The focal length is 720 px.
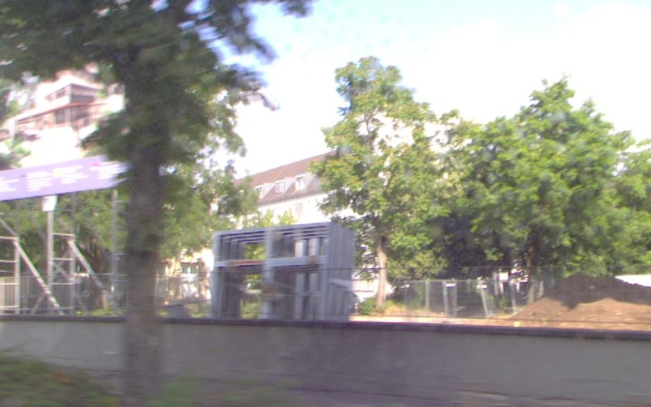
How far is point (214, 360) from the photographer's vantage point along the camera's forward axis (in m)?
11.7

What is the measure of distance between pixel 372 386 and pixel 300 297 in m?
2.78

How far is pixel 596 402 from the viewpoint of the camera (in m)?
8.03

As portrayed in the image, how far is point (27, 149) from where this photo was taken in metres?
16.1

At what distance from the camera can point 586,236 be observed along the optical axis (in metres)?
38.6

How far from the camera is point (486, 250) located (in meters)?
48.1

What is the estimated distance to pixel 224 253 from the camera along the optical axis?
48.0 feet

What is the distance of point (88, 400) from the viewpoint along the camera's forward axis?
7127 mm

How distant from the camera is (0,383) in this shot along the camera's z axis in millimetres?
8178

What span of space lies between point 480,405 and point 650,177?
203 feet

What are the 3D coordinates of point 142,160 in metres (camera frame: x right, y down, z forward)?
(-1.84, -0.40, 7.57)

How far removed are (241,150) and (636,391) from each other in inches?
1104

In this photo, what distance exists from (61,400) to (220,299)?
6167 millimetres

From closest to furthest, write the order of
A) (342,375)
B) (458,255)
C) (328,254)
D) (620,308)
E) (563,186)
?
(342,375)
(328,254)
(620,308)
(563,186)
(458,255)

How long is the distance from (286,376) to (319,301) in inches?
82.1

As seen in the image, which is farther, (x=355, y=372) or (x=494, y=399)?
(x=355, y=372)

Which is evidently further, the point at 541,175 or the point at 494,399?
the point at 541,175

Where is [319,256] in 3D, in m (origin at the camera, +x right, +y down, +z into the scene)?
(-0.10, 0.91, 12.71)

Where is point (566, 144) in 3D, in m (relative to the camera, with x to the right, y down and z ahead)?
(11.85, -2.80, 35.27)

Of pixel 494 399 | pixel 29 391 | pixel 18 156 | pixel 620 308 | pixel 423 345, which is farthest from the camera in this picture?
pixel 620 308

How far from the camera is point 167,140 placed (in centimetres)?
859

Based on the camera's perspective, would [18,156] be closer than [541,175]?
Yes

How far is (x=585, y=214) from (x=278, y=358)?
2668 cm
